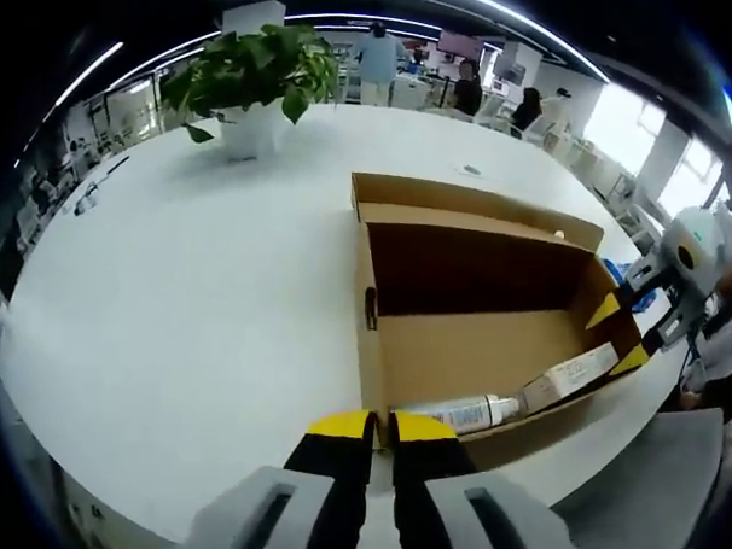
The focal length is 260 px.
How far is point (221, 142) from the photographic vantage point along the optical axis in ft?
1.77

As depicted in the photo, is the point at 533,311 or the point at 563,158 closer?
the point at 533,311

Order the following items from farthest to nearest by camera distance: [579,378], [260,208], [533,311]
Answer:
[260,208] > [533,311] > [579,378]

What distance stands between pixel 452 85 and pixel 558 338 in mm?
2911

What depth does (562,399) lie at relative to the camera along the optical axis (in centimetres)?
13.9

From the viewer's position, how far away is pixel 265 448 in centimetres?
15.4

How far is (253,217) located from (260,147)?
0.23 m

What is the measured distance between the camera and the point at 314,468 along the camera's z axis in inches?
2.34

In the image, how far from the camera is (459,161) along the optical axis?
544mm

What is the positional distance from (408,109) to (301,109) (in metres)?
2.79

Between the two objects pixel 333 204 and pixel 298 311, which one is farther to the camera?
pixel 333 204

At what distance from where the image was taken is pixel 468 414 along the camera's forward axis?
0.511 ft

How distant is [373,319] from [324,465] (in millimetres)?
89

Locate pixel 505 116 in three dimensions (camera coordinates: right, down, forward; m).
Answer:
(1.599, -1.934, 2.259)

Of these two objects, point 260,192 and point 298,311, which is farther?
point 260,192

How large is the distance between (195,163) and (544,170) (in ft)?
3.43

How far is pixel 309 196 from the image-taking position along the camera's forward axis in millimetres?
371

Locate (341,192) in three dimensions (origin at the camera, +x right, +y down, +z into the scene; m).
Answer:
(-0.040, -0.129, 0.384)

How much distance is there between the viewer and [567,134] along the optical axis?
236.1 centimetres

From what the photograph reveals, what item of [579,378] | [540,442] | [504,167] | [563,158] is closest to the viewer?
[579,378]

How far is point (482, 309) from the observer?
245 mm

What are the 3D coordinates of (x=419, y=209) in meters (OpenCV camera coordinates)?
(0.070, -0.087, 0.325)

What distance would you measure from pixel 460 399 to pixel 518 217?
0.31m
